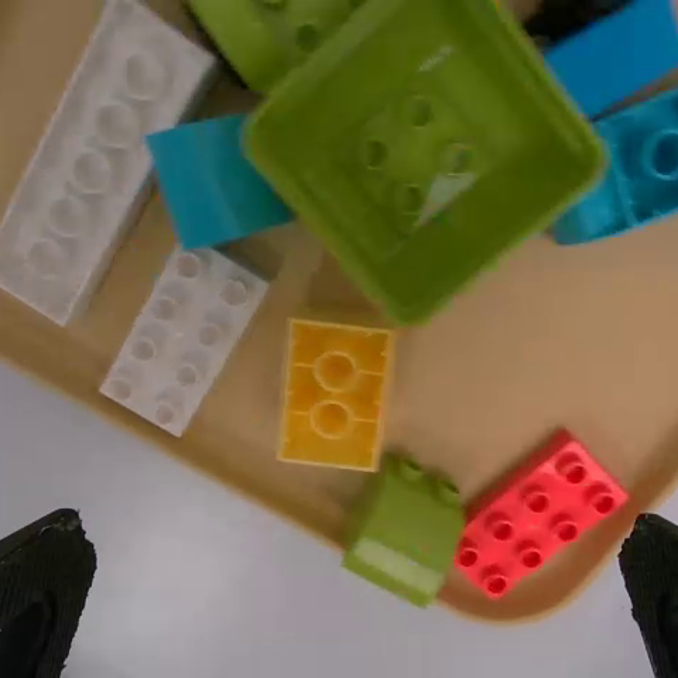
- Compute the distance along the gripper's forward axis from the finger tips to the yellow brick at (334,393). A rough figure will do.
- 8 centimeters
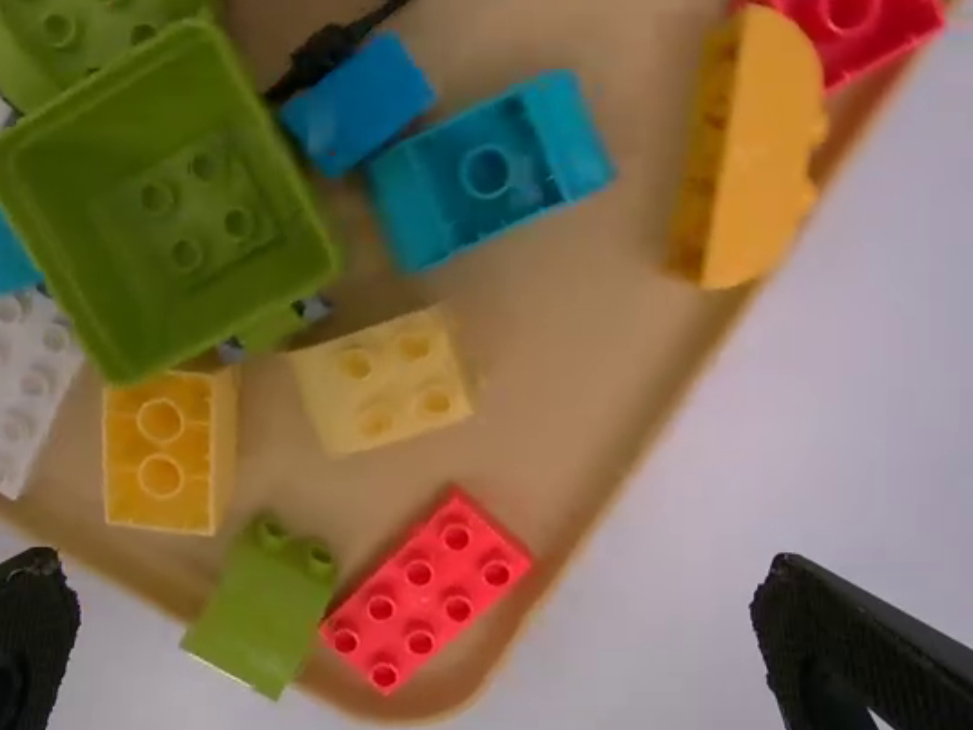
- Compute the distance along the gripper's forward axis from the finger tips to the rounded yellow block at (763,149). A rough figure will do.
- 9 centimeters
